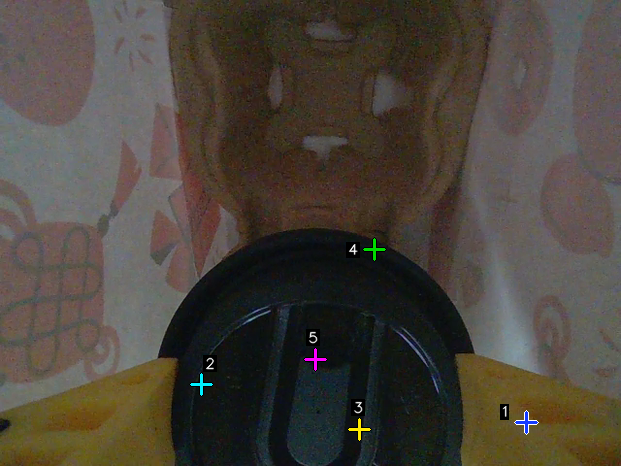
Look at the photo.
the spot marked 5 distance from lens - 9 centimetres.
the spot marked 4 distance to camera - 10 centimetres.
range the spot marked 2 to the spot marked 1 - 6 centimetres.
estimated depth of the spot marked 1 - 6 centimetres.
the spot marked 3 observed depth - 9 centimetres.
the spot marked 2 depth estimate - 8 centimetres.
